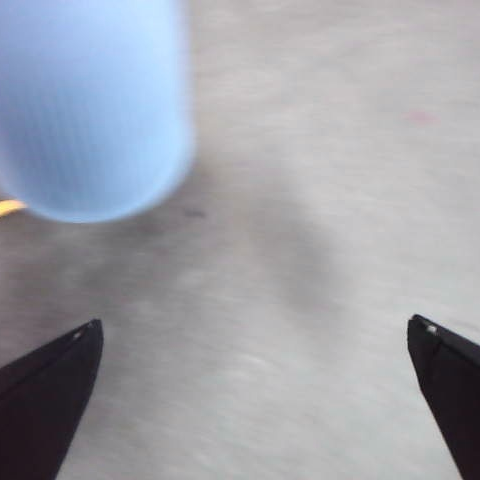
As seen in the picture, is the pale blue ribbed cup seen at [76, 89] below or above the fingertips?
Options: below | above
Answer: above
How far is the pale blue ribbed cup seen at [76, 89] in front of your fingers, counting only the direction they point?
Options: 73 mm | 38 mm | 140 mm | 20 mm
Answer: 20 mm
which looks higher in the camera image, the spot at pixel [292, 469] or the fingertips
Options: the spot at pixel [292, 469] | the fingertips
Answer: the fingertips
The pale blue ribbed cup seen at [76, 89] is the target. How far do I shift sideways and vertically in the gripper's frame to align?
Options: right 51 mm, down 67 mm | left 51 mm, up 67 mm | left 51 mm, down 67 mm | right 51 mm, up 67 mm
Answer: left 51 mm, up 67 mm
